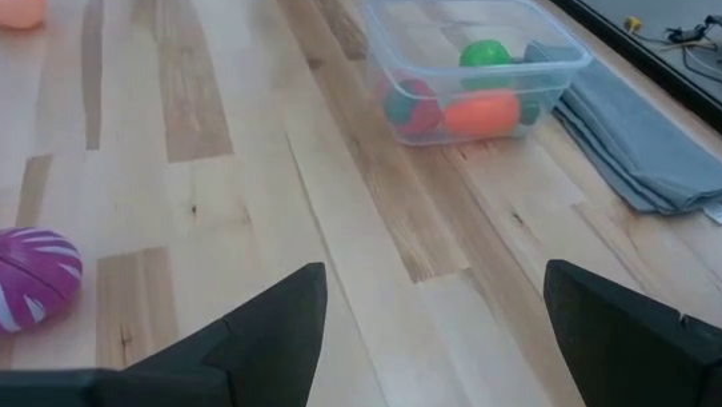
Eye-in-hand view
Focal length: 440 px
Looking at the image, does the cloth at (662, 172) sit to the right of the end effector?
Yes.

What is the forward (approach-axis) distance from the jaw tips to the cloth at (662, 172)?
0.271 m.

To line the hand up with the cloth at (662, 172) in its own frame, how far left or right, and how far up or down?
Right 0.225 m, then down 0.052 m.

